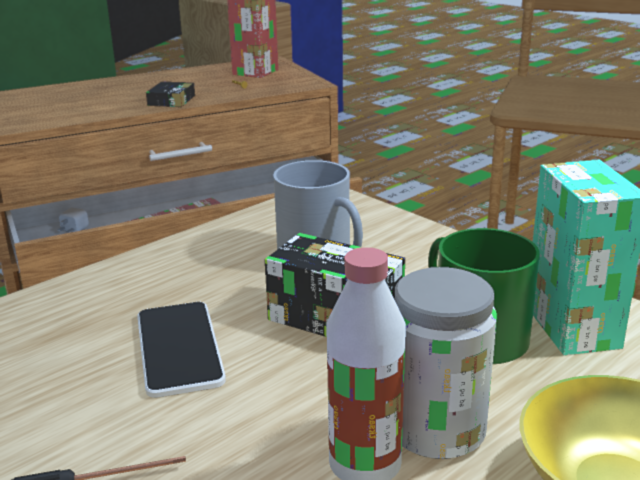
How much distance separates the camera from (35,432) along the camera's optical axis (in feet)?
2.237

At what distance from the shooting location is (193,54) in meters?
2.305

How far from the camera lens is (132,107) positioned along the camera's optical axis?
1.529m

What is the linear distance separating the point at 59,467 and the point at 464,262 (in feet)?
1.367

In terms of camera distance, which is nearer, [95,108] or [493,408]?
[493,408]

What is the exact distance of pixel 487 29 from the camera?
5043mm

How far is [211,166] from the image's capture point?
1571mm

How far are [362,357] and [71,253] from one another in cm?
92.2

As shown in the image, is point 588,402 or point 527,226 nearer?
point 588,402

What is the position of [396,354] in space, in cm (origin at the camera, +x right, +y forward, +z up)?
(5.4, 57.5, -8.1)

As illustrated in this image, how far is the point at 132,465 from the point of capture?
0.628 metres

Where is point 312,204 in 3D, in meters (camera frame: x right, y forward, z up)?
(-0.008, 0.874, 0.038)

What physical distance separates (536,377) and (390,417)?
0.664 feet

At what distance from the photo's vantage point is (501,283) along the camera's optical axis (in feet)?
2.358

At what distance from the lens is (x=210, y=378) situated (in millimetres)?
732

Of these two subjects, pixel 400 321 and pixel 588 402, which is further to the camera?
pixel 588 402

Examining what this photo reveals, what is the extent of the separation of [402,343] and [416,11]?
5340 mm
